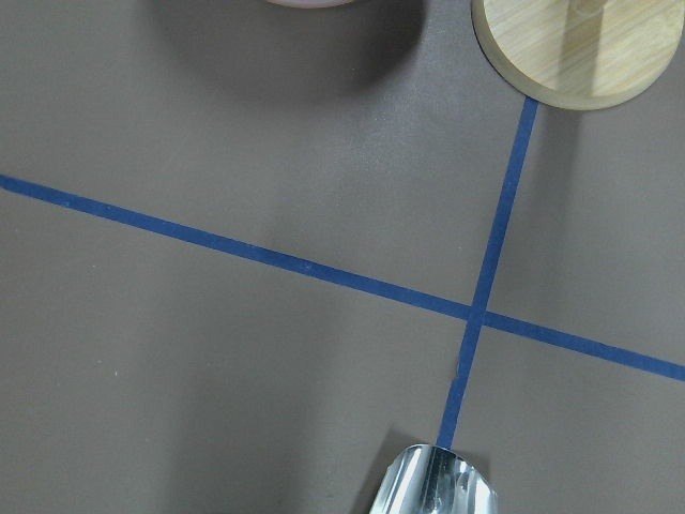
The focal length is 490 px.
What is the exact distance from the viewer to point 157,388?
32.5cm

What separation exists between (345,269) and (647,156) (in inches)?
8.94

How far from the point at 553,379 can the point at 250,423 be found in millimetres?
203

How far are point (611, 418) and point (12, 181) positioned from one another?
435mm

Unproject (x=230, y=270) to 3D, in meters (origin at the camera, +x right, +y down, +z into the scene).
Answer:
(-0.076, 0.010, 0.334)

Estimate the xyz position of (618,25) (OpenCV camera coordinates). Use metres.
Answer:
(0.191, -0.160, 0.343)

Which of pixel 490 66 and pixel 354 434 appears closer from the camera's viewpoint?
pixel 354 434

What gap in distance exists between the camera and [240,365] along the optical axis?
1.075 ft

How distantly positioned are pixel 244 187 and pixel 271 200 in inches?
0.81

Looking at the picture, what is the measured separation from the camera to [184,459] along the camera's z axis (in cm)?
32.1

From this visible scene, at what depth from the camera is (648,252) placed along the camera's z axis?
340 mm

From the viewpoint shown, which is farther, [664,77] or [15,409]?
[664,77]

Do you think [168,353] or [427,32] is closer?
[168,353]

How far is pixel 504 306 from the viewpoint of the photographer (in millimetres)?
335

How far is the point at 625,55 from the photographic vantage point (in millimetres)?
342

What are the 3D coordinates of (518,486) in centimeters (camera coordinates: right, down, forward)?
(11.4, 15.1, 32.3)

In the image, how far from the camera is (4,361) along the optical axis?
325 millimetres

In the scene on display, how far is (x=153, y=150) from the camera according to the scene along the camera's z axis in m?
0.341

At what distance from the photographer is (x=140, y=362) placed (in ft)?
1.071

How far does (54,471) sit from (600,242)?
394 millimetres

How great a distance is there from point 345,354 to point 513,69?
228 mm
